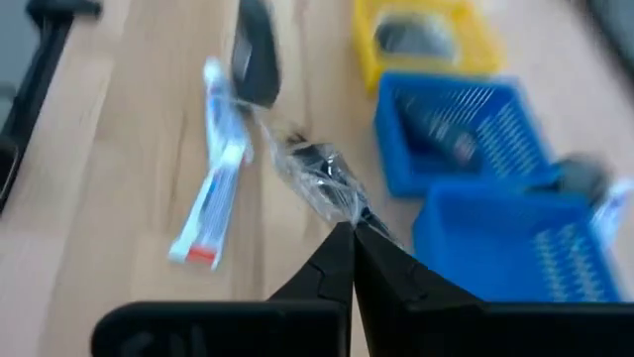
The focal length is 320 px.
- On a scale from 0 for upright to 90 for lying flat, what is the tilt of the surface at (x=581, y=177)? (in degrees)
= 85
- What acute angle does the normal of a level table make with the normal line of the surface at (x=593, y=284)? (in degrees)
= 84
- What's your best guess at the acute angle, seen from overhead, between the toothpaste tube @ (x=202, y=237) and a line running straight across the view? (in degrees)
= 89
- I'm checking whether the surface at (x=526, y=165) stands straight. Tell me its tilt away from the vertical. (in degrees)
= 10
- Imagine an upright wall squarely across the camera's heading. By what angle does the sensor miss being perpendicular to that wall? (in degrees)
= 29
